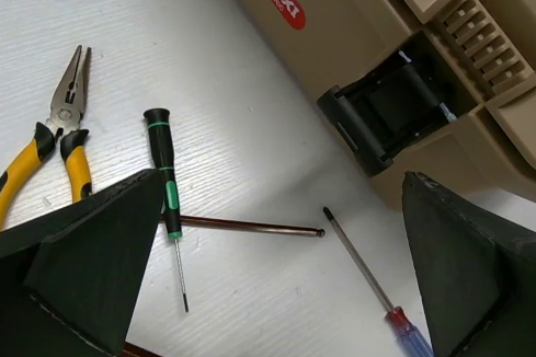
**Question:** Based on this wrist cam shot, is the tools seen at x=67, y=105 left of where the TCP is now? Answer yes or no.
**Answer:** yes

**Question:** How far must the jaws travel forward to reach the level of the tools seen at x=67, y=105?
**Answer:** Looks like 127 mm.

